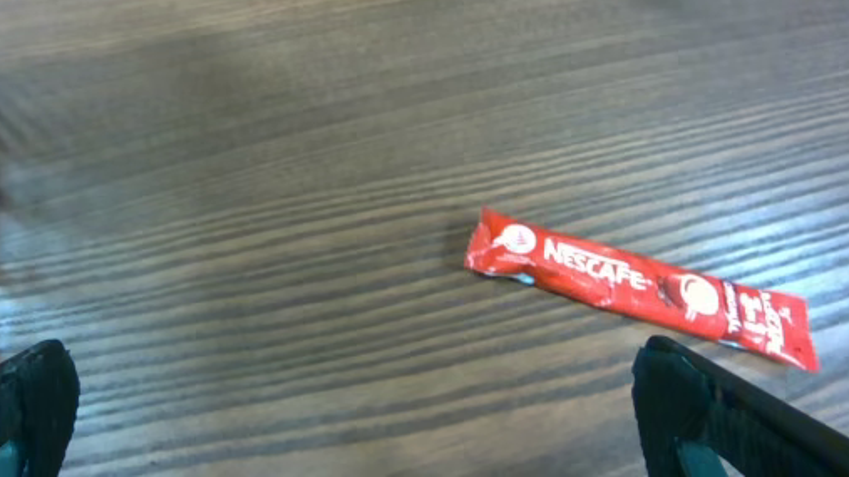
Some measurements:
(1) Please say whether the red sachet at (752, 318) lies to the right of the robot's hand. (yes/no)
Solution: yes
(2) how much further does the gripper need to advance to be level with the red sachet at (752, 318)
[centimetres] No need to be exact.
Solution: About 12 cm, forward only.
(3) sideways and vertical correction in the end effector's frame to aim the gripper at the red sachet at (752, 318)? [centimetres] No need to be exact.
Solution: The gripper should go 18 cm to the right and 9 cm down.
